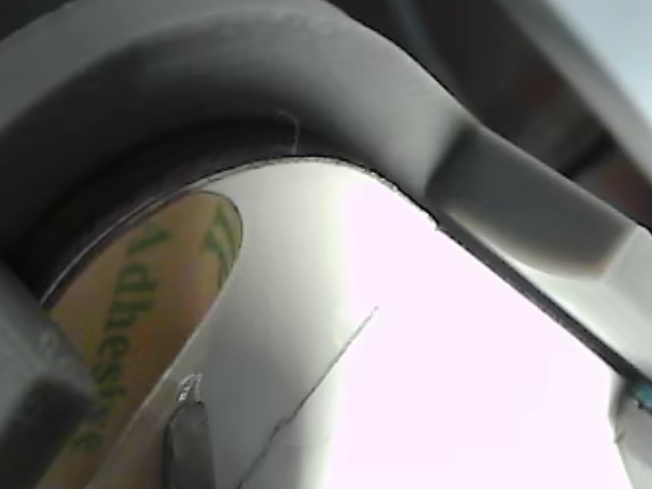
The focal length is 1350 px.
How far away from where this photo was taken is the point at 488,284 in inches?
5.15

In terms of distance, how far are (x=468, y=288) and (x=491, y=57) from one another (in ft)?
0.492

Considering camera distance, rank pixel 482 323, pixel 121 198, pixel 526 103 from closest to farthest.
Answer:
pixel 121 198 < pixel 482 323 < pixel 526 103

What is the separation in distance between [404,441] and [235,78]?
0.046 meters

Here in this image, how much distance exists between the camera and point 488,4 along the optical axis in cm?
26.2

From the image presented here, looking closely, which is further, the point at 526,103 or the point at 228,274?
the point at 526,103

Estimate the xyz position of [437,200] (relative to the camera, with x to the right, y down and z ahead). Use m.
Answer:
(0.010, -0.004, 0.126)

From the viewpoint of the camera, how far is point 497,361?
13.8 cm

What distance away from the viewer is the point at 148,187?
10.1 centimetres

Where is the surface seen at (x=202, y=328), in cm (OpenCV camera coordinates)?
(-1.0, 0.7, 10.9)

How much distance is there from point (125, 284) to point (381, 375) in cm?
3.5

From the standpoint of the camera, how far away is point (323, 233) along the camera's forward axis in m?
0.112

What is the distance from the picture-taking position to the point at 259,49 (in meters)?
0.108

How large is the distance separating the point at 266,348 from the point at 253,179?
18 mm

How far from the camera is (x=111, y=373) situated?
0.343 ft

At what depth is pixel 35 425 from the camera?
3.26 inches

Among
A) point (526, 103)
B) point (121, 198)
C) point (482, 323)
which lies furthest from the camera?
point (526, 103)

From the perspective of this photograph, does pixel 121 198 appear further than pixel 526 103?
No

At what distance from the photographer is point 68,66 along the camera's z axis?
99 mm

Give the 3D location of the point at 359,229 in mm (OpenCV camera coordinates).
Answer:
(3, -1, 114)
